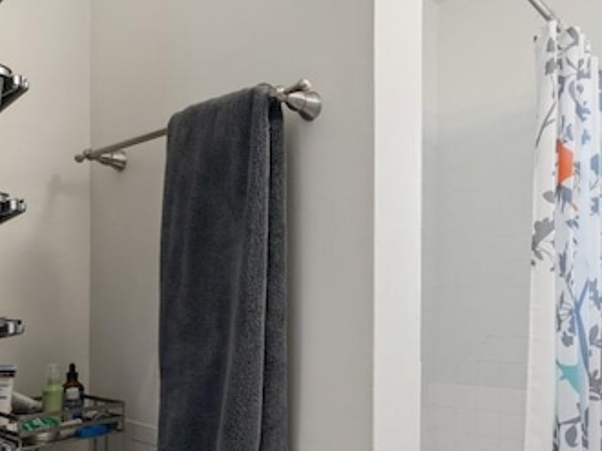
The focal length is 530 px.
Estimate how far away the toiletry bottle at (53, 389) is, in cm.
112.4
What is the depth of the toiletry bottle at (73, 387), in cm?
115.1
